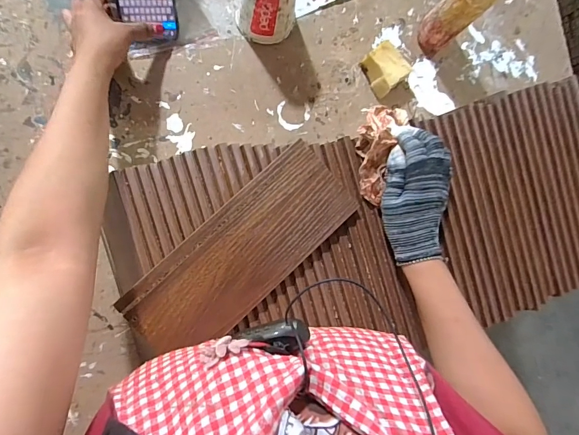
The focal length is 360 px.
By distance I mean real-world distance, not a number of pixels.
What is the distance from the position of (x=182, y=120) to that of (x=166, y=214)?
0.18 m

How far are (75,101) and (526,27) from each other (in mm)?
738

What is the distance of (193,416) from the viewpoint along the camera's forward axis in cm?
21.3

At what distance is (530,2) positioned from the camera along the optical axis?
654mm

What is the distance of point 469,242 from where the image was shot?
0.51 m

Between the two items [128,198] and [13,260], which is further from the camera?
[128,198]

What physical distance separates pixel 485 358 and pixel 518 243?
209 millimetres

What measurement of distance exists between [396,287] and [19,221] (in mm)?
425

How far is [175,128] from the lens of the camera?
21.40 inches

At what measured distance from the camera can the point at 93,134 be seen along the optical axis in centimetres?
38.0

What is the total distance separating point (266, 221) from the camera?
439 mm

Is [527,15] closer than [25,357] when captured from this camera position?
No

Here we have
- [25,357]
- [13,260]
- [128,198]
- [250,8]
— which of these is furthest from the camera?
[250,8]

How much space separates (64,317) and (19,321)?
1.23 inches

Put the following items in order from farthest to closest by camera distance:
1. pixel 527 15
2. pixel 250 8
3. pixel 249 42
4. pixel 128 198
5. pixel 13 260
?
pixel 527 15
pixel 249 42
pixel 250 8
pixel 128 198
pixel 13 260

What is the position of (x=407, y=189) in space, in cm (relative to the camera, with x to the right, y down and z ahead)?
(13.8, -3.2, 42.9)

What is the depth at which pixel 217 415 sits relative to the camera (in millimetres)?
213

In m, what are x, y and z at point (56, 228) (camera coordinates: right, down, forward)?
(-0.204, 0.010, 0.310)

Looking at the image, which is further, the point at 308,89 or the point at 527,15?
the point at 527,15

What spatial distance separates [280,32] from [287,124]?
13.6cm

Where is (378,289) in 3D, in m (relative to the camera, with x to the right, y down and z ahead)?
(0.117, 0.097, 0.482)

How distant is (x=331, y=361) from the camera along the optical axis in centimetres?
25.6

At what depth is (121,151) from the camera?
1.728 ft
